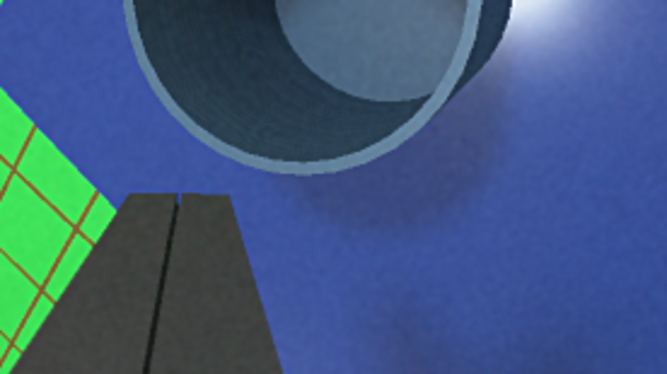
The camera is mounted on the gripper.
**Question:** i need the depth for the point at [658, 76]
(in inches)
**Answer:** About 9.6 inches.

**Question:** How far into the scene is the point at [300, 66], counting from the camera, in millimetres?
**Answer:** About 271 millimetres.

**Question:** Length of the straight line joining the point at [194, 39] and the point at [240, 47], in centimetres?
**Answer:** Around 2.7 centimetres, point to point.

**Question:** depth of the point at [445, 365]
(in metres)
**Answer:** 0.294 metres or so.

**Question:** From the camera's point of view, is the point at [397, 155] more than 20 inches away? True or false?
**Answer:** False.

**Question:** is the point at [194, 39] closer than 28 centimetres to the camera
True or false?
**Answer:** True.

